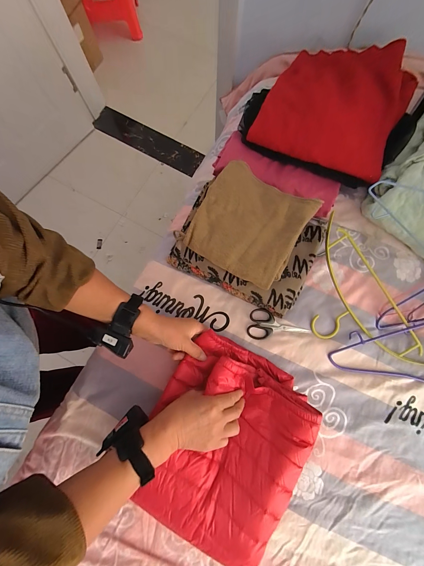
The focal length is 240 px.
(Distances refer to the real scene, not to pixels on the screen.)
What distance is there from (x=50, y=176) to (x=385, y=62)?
145.2cm

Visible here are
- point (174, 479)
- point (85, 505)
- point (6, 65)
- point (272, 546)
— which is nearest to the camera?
point (85, 505)

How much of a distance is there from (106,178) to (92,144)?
0.592 feet

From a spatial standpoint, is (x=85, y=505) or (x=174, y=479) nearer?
(x=85, y=505)

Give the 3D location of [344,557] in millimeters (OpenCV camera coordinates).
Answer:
(239, 497, 436)

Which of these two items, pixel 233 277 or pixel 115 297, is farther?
pixel 233 277

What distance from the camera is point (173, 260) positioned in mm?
531

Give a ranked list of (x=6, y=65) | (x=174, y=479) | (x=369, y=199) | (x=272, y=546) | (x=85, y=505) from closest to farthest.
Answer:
(x=85, y=505) → (x=174, y=479) → (x=272, y=546) → (x=369, y=199) → (x=6, y=65)

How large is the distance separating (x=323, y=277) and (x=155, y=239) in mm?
996

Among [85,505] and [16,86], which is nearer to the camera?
[85,505]

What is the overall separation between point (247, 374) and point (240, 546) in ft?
0.816

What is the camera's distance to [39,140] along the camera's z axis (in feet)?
3.997

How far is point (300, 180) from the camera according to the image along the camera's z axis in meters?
0.534

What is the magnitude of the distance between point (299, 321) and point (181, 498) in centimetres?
37.5

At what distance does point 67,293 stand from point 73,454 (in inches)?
13.56

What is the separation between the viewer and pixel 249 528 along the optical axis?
37.1 cm

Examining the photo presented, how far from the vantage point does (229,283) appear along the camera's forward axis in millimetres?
481

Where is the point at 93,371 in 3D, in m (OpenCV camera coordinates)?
(-0.251, 0.187, 0.511)

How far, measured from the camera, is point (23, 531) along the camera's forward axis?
0.811ft

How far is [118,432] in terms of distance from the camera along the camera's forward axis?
383 millimetres

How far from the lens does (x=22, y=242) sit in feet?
0.992

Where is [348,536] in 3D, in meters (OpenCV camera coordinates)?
(0.252, 0.466, 0.444)

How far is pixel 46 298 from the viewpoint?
0.367m
